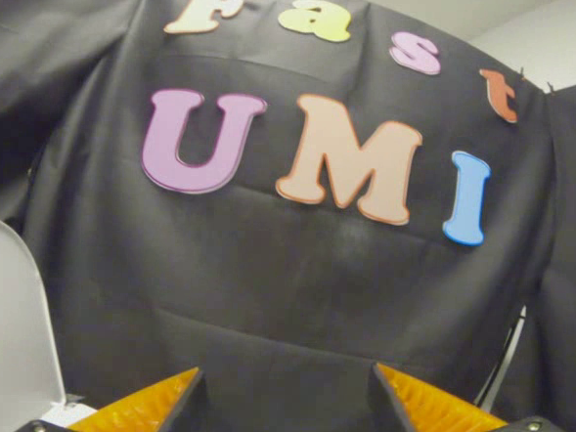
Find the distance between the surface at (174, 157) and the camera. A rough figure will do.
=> Roughly 77 cm
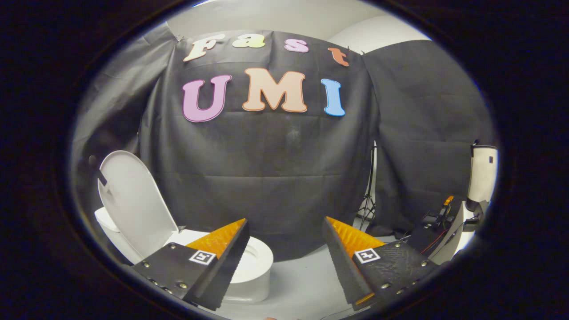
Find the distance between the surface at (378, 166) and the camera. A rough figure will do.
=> Roughly 102 cm
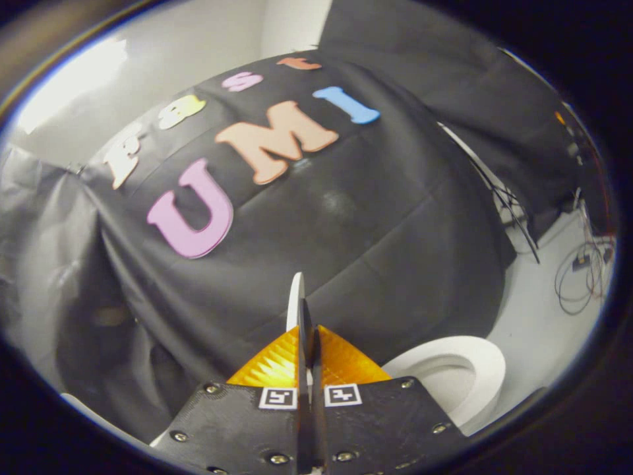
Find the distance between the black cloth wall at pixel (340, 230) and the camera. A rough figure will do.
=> Roughly 69 cm
